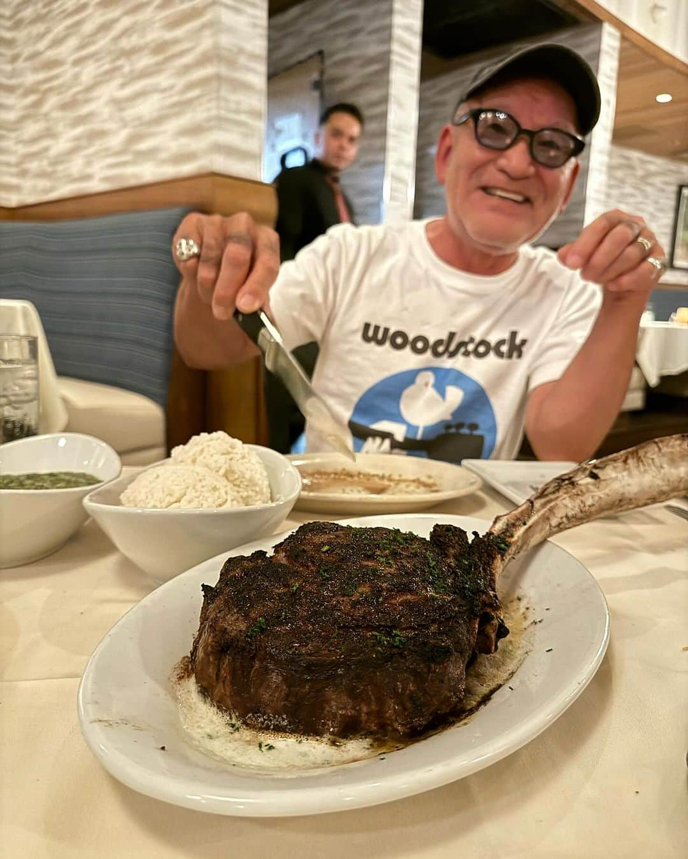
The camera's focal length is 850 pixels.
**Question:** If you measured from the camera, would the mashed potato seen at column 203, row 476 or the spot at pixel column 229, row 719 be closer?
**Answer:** spot at pixel column 229, row 719

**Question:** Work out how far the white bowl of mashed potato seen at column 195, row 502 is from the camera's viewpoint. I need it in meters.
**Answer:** 0.628

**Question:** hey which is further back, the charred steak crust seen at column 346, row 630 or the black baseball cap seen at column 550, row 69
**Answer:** black baseball cap

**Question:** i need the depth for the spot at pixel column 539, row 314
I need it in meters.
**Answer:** 1.415

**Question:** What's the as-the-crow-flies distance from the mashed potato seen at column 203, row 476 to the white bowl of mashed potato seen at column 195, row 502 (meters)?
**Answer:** 0.028

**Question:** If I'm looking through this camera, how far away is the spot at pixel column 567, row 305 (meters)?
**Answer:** 1.427

